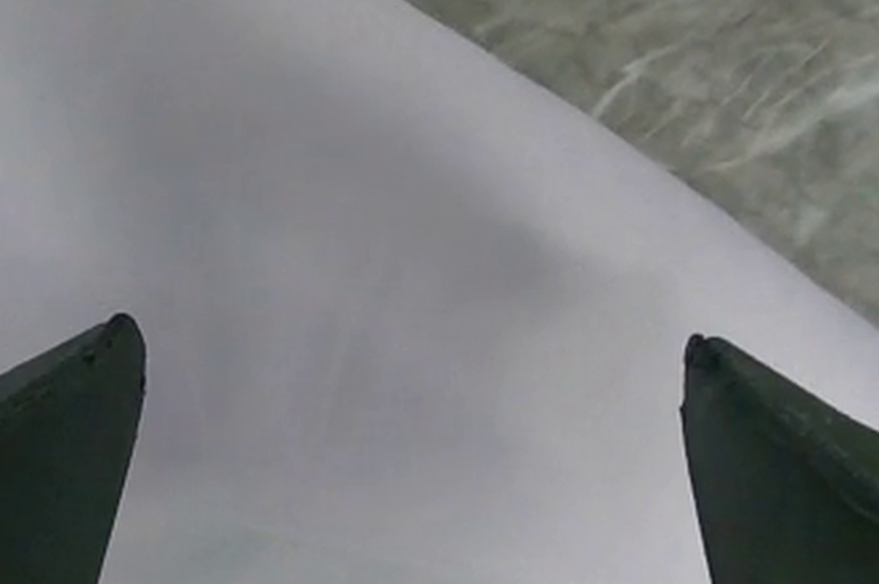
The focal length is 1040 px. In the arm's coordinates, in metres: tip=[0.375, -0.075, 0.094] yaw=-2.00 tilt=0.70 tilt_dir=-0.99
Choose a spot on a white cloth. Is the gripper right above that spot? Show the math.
White cloth: pixel (62, 88)
Spot straight below the gripper: (274, 211)
Error right in the image: about -0.039 m
Error up in the image: about 0.028 m
Image right, in the arm's axes = (cos(yaw), sin(yaw)) = (cos(-2.00), sin(-2.00)) = (-0.416, -0.909)
Image up, in the arm's axes = (-sin(yaw), cos(yaw)) = (0.909, -0.416)
Move = error right * image right + error up * image up = -0.039 * (-0.416, -0.909) + 0.028 * (0.909, -0.416) = (0.042, 0.024) m
Goal = tip + move = (0.375, -0.075) + (0.042, 0.024) = (0.417, -0.051) m
Distance to move = sqrt(0.042^2 + 0.024^2) = 0.048 m
Lined up (within 0.02 m)? 0.048 >= 0.02, so no
